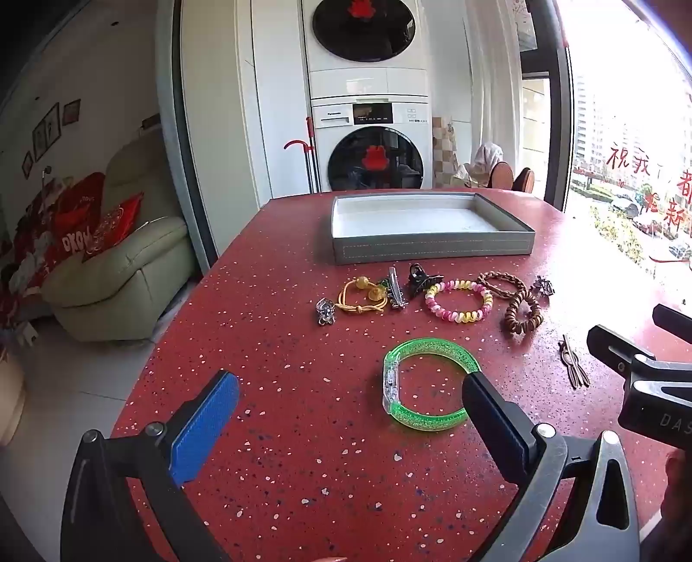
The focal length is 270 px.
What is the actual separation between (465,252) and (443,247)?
3.4 centimetres

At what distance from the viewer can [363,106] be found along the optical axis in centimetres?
106.4

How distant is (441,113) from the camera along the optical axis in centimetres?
120.9

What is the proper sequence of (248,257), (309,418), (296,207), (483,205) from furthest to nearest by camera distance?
(296,207), (483,205), (248,257), (309,418)

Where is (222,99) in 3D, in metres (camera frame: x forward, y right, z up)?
(0.764, -0.504, 0.787)

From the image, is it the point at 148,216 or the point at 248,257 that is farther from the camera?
the point at 148,216

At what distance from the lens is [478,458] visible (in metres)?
0.128

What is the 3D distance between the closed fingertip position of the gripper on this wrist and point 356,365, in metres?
0.076

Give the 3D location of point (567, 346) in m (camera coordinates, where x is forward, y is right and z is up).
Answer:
(0.178, 0.197, -0.046)

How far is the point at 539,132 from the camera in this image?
1018 mm

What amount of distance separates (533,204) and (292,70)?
4.032 ft

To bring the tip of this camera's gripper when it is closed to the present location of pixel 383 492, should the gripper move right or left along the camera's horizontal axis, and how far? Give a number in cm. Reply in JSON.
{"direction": "right", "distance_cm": 2.0}

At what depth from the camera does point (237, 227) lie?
1.104 metres

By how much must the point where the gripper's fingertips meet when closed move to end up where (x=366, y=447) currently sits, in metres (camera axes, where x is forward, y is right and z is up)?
(0.016, 0.011, -0.060)

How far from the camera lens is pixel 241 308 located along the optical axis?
0.281 meters

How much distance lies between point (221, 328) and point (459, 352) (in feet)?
0.749

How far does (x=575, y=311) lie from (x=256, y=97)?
4.847 ft

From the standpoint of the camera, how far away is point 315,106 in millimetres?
1056

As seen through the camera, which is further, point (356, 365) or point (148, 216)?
point (148, 216)

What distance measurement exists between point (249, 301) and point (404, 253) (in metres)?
0.196

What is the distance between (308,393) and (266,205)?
1.831ft

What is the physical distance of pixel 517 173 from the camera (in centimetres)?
103.7

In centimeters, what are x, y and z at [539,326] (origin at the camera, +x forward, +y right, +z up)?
(21.3, 18.7, -3.0)

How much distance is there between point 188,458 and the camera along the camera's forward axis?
61 millimetres

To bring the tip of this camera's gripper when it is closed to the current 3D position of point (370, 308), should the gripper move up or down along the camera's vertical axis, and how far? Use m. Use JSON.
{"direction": "up", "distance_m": 0.023}

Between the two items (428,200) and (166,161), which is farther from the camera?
(166,161)

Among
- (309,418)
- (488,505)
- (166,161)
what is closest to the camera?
(488,505)
